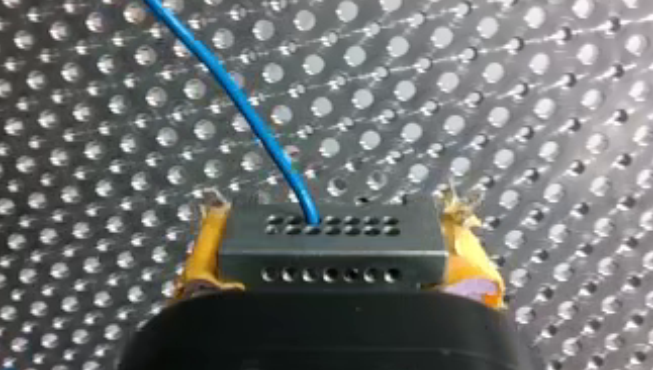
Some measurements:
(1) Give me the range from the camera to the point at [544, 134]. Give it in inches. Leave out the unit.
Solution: 10.8
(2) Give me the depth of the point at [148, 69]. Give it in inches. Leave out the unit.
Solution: 11.6
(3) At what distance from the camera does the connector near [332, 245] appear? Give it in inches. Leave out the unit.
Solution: 4.5
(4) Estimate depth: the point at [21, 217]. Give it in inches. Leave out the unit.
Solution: 12.8
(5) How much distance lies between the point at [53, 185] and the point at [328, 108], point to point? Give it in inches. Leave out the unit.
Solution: 6.0
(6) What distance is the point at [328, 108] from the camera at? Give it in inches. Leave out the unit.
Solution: 11.3
